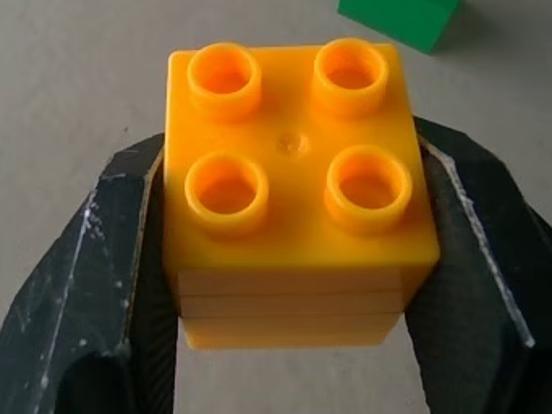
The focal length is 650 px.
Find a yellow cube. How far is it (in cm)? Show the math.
Position in the image: (295, 188)
Edges: (166, 199), (427, 189)
Apparent size = √((427 - 166)² + (199 - 189)²) = 261 px
Physical size ≈ 3.2 cm
Depth = focal length · physical size / apparent size = 650 · 3.2 / 261 = 8.0 cm
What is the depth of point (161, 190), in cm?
8.3
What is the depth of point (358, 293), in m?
0.082
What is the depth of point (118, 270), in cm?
6.5
